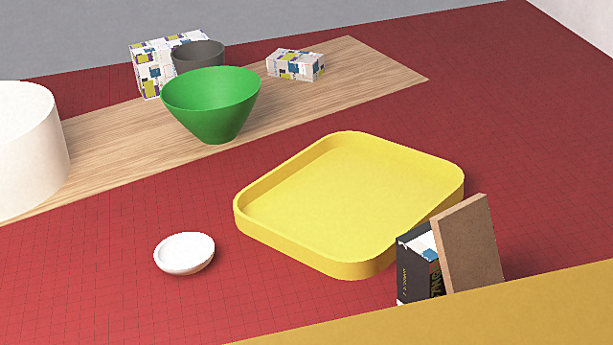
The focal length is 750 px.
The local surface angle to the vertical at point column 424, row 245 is 90 deg.
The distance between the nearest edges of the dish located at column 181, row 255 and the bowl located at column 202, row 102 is 0.172 m.
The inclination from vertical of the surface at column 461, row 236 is 18 deg.
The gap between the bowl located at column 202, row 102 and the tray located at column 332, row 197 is 0.091 m.
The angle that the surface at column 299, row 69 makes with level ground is 90 deg.
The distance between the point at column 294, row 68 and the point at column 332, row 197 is 0.317 m.
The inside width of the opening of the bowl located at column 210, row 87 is 0.123 m.
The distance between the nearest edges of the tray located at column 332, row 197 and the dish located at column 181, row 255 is 0.039 m.
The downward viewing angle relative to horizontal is 32 deg.
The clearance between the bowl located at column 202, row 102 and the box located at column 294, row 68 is 0.121 m.
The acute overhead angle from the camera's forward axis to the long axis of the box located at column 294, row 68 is 59 deg.
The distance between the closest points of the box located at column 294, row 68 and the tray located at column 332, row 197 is 0.189 m.
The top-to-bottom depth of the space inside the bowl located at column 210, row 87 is 0.065 m.
